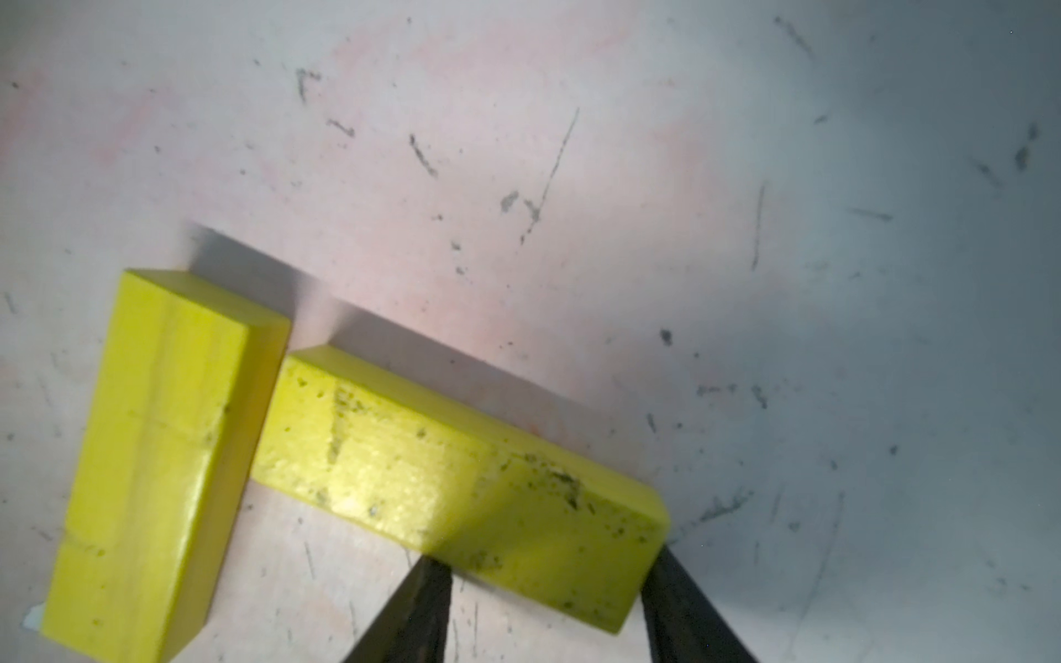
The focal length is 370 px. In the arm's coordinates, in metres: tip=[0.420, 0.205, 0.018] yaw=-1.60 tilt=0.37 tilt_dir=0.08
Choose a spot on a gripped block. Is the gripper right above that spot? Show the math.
Gripped block: at (460, 481)
Spot straight below the gripper: (537, 556)
Gap right in the image ≈ -0.017 m
Gap up in the image ≈ 0.025 m
Image right, in the arm's axes = (cos(yaw), sin(yaw)) = (cos(-1.60), sin(-1.60)) = (-0.029, -1.000)
Image up, in the arm's axes = (-sin(yaw), cos(yaw)) = (1.000, -0.029)
Move = gap right · image right + gap up · image up = -0.017 · (-0.029, -1.000) + 0.025 · (1.000, -0.029) = (0.025, 0.016) m
Target = tip + move = (0.420, 0.205) + (0.025, 0.016) = (0.445, 0.221) m
Distance to move = √(0.025² + 0.016²) = 0.030 m
Lined up (within 0.02 m)? 0.030 ≥ 0.02, so no
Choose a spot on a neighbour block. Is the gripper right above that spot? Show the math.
Neighbour block: at (156, 460)
Spot straight below the gripper: (537, 556)
Gap right in the image ≈ -0.087 m
Gap up in the image ≈ 0.026 m
Image right, in the arm's axes = (cos(yaw), sin(yaw)) = (cos(-1.60), sin(-1.60)) = (-0.029, -1.000)
Image up, in the arm's axes = (-sin(yaw), cos(yaw)) = (1.000, -0.029)
Move = gap right · image right + gap up · image up = -0.087 · (-0.029, -1.000) + 0.026 · (1.000, -0.029) = (0.029, 0.086) m
Target = tip + move = (0.420, 0.205) + (0.029, 0.086) = (0.449, 0.291) m
Distance to move = √(0.029² + 0.086²) = 0.091 m
Lined up (within 0.02 m)? 0.091 ≥ 0.02, so no
